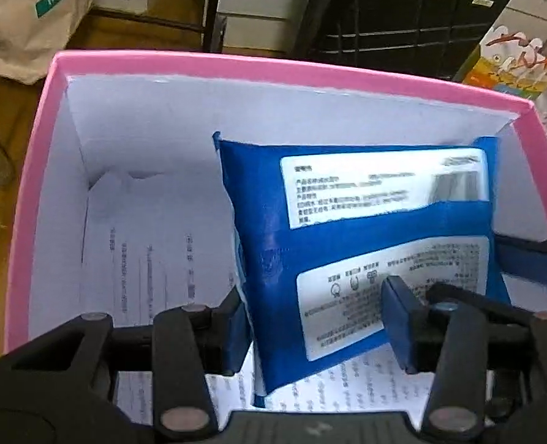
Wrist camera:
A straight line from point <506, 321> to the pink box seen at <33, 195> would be 14 cm long.
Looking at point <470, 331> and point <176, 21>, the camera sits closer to point <470, 331>.
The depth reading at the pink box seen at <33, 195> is 13 cm.
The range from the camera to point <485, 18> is 75 cm.
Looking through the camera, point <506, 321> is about 10 cm away.
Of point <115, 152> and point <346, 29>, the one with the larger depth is point <346, 29>.
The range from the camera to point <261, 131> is 19 cm.
